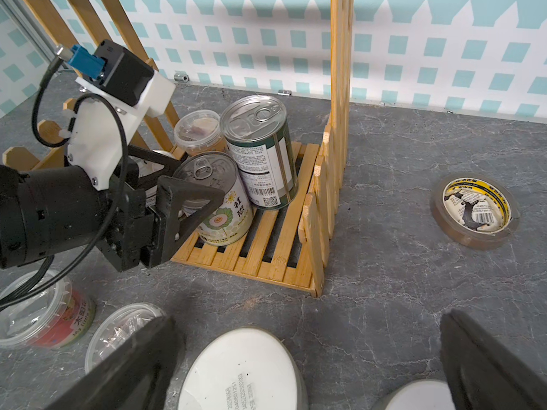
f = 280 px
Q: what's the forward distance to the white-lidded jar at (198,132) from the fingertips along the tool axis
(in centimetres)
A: 32.1
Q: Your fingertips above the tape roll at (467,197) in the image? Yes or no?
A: No.
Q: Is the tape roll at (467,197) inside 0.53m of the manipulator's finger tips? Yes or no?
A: Yes.
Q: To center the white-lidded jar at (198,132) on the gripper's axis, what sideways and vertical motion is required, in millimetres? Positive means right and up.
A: -159, -36
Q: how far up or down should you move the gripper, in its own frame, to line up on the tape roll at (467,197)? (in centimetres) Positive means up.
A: -10.5
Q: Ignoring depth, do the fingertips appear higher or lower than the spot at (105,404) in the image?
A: Higher.
